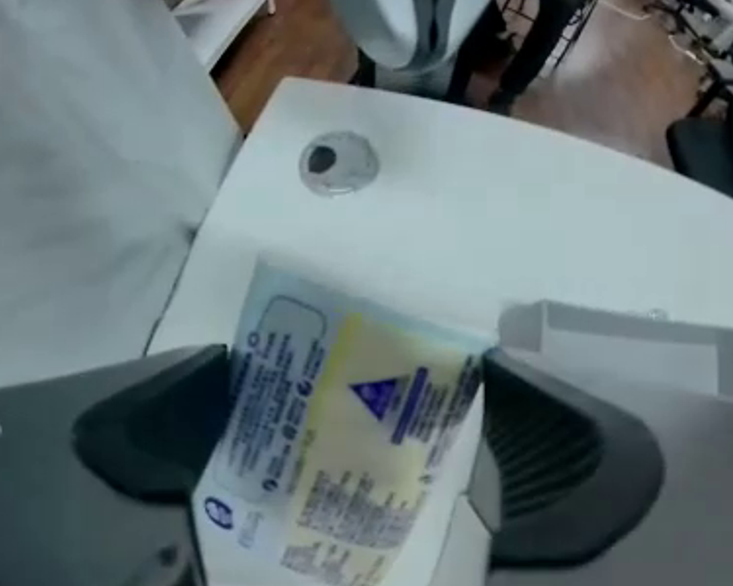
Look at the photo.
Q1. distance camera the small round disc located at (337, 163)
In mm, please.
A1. 222 mm

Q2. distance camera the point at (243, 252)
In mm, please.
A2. 218 mm

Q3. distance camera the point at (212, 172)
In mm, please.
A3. 223 mm

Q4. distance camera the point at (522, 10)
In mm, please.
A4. 1171 mm

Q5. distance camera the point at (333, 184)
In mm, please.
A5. 218 mm

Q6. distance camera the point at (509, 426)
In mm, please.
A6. 76 mm

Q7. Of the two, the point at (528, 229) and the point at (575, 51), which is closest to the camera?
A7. the point at (528, 229)

